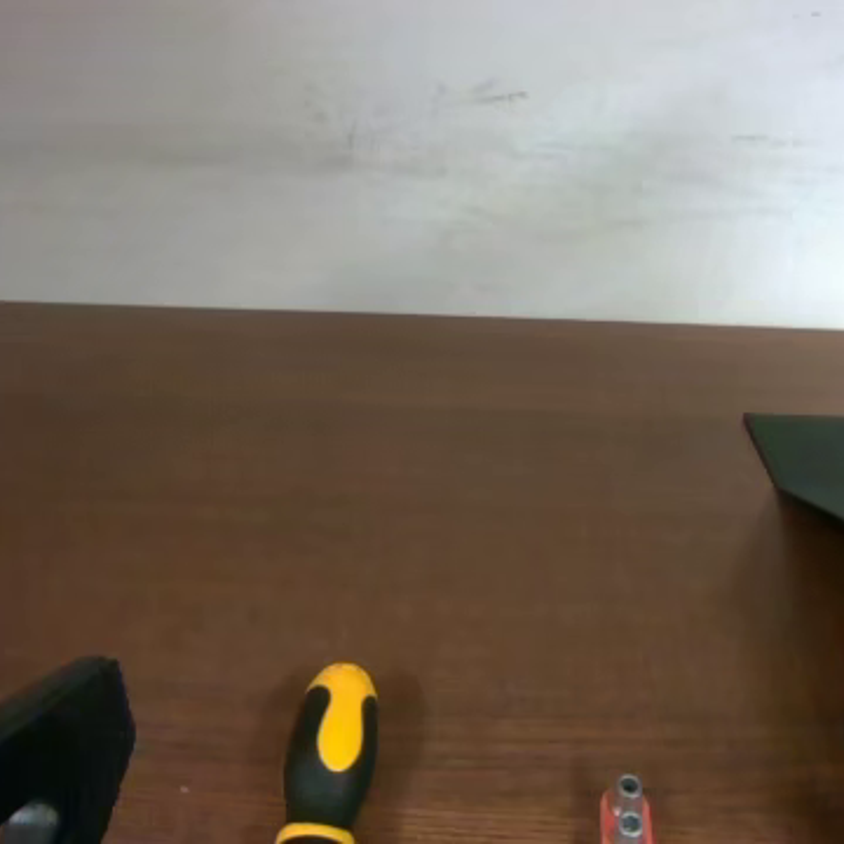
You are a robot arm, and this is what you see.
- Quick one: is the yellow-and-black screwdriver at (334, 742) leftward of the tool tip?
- yes
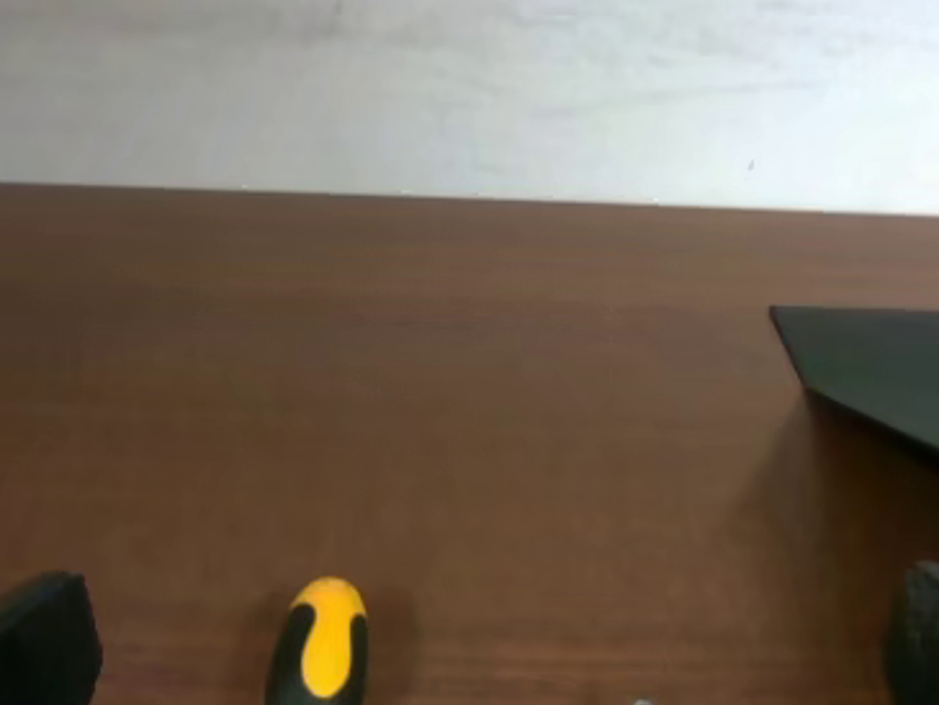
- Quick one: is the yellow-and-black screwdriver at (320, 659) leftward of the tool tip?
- yes
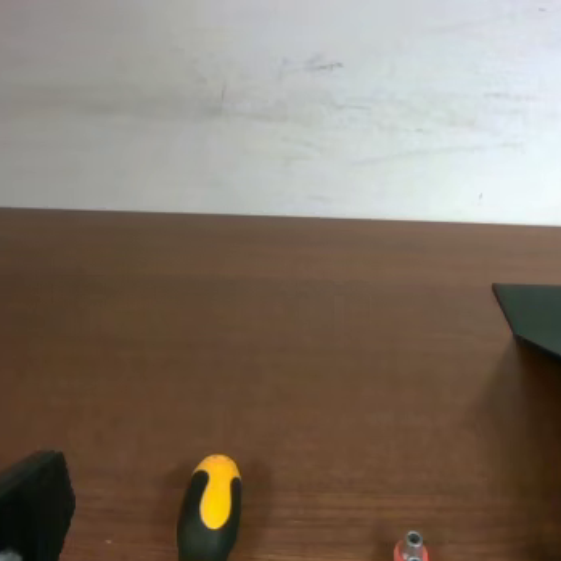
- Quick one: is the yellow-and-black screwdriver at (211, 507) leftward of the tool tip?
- yes
